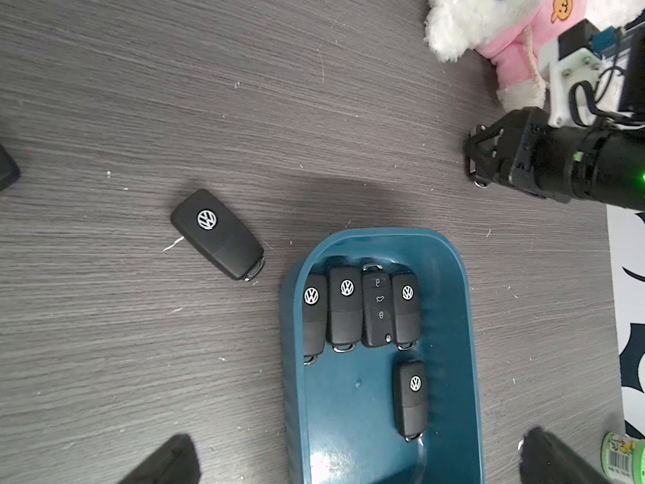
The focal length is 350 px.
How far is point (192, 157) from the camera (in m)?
0.259
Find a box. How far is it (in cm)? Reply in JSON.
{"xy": [356, 443], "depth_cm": 30.5}
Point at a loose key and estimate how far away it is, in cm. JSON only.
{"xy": [218, 234], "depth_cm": 24.8}
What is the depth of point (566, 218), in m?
0.549
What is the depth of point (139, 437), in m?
0.226
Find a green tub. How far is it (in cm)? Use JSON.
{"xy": [630, 462], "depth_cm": 51.9}
